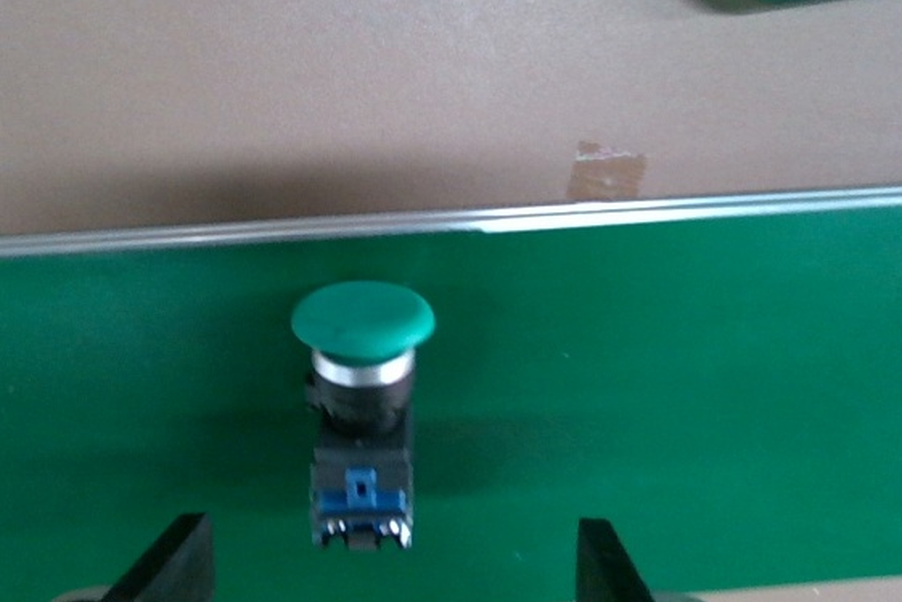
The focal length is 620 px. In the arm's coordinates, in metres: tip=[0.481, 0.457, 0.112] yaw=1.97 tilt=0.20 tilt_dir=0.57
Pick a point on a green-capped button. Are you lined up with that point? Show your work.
Green-capped button: at (360, 403)
Going straight down, the gripper lands at: (401, 510)
Error right in the image ~ -0.011 m
Error up in the image ~ 0.026 m
Image right, in the arm's axes = (cos(yaw), sin(yaw)) = (cos(1.97), sin(1.97)) = (-0.389, 0.921)
Image up, in the arm's axes = (-sin(yaw), cos(yaw)) = (-0.921, -0.389)
Move = error right * image right + error up * image up = -0.011 * (-0.389, 0.921) + 0.026 * (-0.921, -0.389) = (-0.020, -0.020) m
Goal = tip + move = (0.481, 0.457) + (-0.020, -0.020) = (0.461, 0.437) m
Distance to move = sqrt((-0.020)**2 + (-0.020)**2) = 0.028 m
Lined up (within 0.02 m)? 0.028 >= 0.02, so no
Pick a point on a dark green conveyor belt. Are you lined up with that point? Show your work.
Dark green conveyor belt: at (695, 403)
Going straight down, the gripper lands at: (401, 510)
Error right in the image ~ 0.100 m
Error up in the image ~ 0.011 m
Image right, in the arm's axes = (cos(yaw), sin(yaw)) = (cos(1.97), sin(1.97)) = (-0.389, 0.921)
Image up, in the arm's axes = (-sin(yaw), cos(yaw)) = (-0.921, -0.389)
Move = error right * image right + error up * image up = 0.100 * (-0.389, 0.921) + 0.011 * (-0.921, -0.389) = (-0.049, 0.088) m
Goal = tip + move = (0.481, 0.457) + (-0.049, 0.088) = (0.432, 0.545) m
Distance to move = sqrt((-0.049)**2 + 0.088**2) = 0.101 m
Lined up (within 0.02 m)? 0.101 >= 0.02, so no
